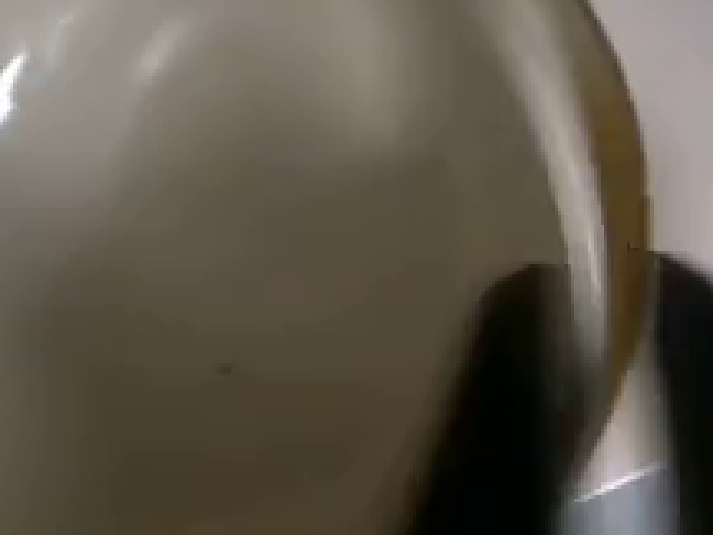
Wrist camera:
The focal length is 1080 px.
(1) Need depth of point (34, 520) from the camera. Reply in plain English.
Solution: Point (34, 520) sits about 17.8 cm away.
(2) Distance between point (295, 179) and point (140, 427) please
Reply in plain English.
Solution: Approximately 4.8 cm.
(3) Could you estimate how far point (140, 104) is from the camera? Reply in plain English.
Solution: I'd estimate 18.3 cm.
